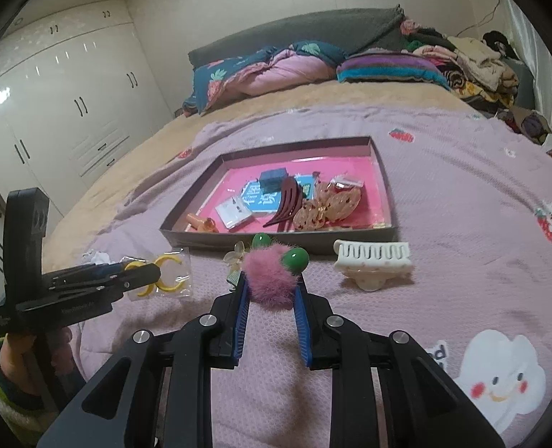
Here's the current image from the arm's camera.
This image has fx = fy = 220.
> Point (x=415, y=273) and point (x=89, y=165): which of them is farther from the lens?
point (x=89, y=165)
> I'm trying to figure out if point (x=148, y=136) or point (x=217, y=389) is closer to the camera. Which?
point (x=217, y=389)
> Between point (x=236, y=48) and point (x=384, y=264), which is nearer the lens?
point (x=384, y=264)
> Does point (x=400, y=294) fall at a range of less than 12 centimeters from the camera?
nope
> How far is point (x=148, y=136) located from point (x=415, y=273) in centimeters?
about 285.5 centimeters
